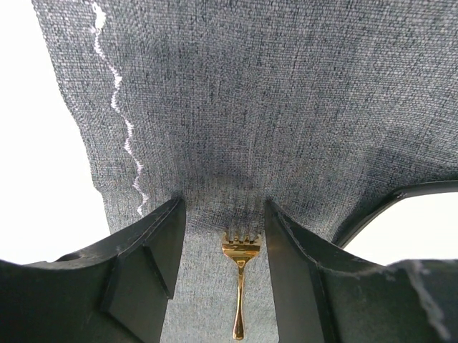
1. For the next grasp on the gold fork, shift left or shift right?
Right
